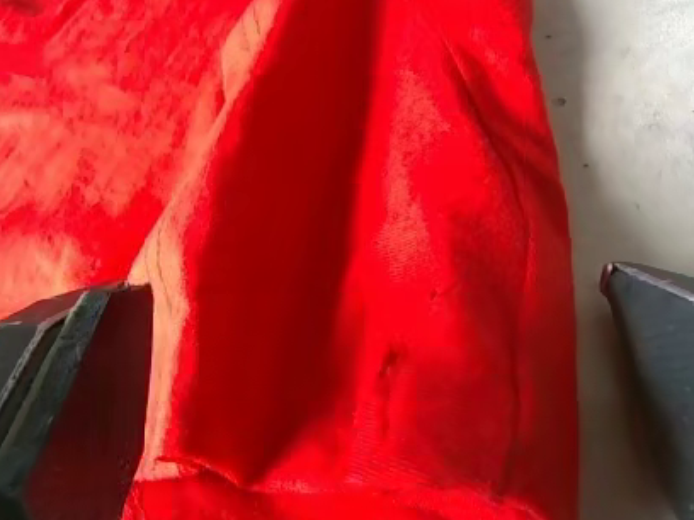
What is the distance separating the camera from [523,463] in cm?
8.5

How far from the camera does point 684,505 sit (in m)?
0.080

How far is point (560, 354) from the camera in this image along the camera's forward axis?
93mm

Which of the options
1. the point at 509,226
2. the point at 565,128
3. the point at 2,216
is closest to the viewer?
the point at 509,226

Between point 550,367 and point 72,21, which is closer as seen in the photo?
point 550,367

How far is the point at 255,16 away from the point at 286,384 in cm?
8.0

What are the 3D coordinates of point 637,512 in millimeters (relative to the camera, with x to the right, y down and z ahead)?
(40, 35, 95)

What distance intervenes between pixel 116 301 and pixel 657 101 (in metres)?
0.106

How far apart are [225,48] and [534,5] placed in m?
0.072

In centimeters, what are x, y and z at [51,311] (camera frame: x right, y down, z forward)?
(-3.4, 0.6, 7.5)

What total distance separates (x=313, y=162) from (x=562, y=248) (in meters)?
0.050

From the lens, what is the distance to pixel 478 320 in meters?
0.096

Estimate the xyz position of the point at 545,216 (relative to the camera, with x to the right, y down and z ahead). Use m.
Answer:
(0.031, -0.007, 0.105)

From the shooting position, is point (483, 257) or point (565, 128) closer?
point (483, 257)

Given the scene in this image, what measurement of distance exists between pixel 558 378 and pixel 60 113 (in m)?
0.179

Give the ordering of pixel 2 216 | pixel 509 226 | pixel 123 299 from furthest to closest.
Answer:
pixel 2 216 > pixel 509 226 > pixel 123 299

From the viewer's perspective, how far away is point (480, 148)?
0.365 feet

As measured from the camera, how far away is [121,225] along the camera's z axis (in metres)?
0.165

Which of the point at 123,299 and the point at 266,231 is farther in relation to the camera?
the point at 266,231

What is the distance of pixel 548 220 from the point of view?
4.13 inches

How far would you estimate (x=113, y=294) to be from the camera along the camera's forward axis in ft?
0.257

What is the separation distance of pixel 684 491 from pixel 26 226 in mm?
168

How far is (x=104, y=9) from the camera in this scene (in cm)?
23.3
